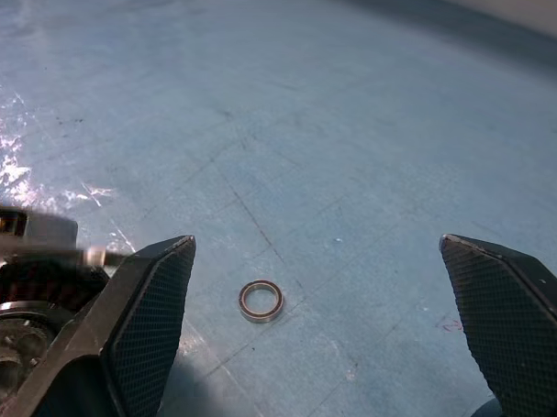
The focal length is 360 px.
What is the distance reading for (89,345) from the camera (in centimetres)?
5.9

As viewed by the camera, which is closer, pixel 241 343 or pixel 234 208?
pixel 241 343

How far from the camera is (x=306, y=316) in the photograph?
16.6 cm

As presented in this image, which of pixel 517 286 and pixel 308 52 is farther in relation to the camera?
pixel 308 52

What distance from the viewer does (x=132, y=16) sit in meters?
0.413

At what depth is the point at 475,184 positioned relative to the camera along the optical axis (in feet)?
0.776

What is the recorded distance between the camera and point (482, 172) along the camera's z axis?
0.807 feet

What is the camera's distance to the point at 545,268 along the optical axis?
0.245ft

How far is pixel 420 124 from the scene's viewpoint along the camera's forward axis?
0.925 feet

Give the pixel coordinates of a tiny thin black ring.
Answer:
(261, 301)

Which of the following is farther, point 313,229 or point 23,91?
point 23,91

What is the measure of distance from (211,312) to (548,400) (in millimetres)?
129

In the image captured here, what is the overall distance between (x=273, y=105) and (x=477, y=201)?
166 mm

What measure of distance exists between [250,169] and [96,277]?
12.3cm

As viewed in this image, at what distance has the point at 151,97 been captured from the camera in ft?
0.968

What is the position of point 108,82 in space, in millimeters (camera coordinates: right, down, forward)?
(-147, -110, 310)

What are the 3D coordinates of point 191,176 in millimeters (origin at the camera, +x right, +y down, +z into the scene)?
(-56, -21, 231)

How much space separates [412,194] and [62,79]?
0.303 meters
